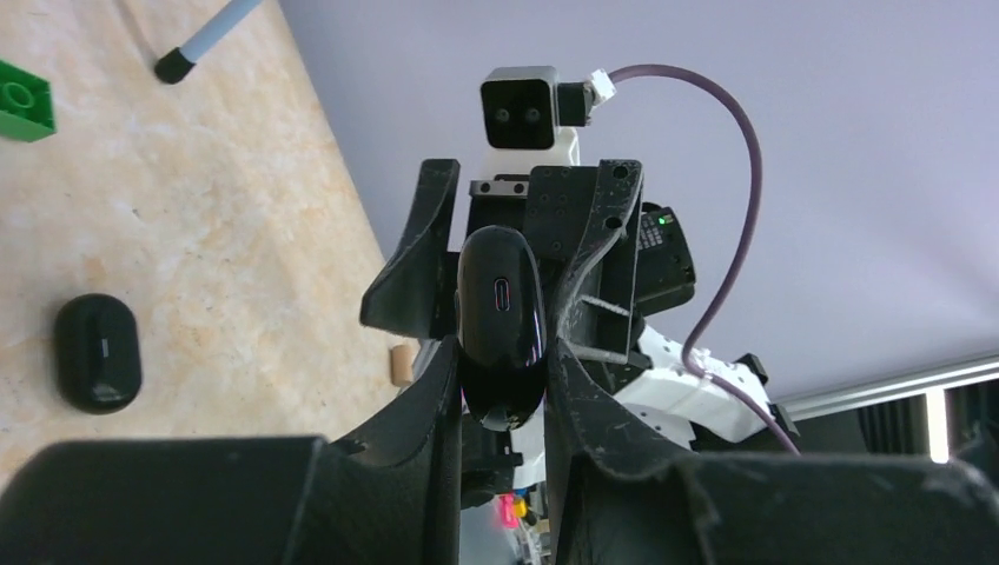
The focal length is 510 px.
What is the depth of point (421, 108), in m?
0.720
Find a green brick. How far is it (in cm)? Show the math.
Position in the image: (26, 93)
Opposite edges: (28, 73), (28, 140)
Size in the image = 140 − 73 = 67 px
True size ≈ 3.6 cm
Depth = focal length × true size ÷ size in the image = 510 × 3.6 ÷ 67 = 27.4 cm
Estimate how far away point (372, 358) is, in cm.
62.6
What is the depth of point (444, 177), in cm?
27.8
